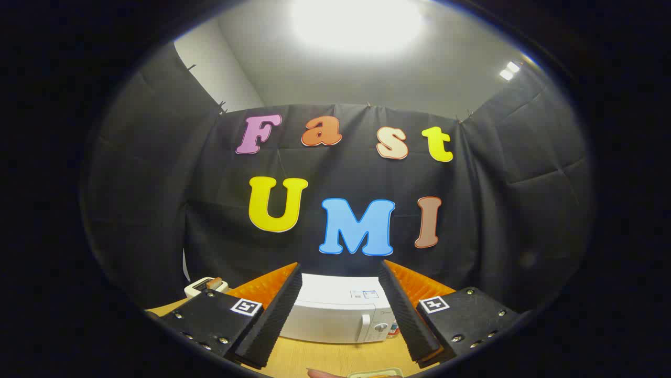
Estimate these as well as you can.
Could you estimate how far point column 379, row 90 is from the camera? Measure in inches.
Point column 379, row 90 appears at a camera distance of 63.0in.
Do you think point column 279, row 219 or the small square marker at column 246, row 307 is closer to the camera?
Of point column 279, row 219 and the small square marker at column 246, row 307, the lower depth value goes to the small square marker at column 246, row 307.
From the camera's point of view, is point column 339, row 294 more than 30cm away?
yes
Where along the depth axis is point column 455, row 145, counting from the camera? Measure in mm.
In this image, the depth of point column 455, row 145 is roughly 830mm.
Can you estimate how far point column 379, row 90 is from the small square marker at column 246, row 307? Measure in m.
The direct distance between the small square marker at column 246, row 307 and point column 379, row 90 works out to 2.183m.
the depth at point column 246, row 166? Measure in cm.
Looking through the camera, point column 246, row 166 is about 77.9cm away.
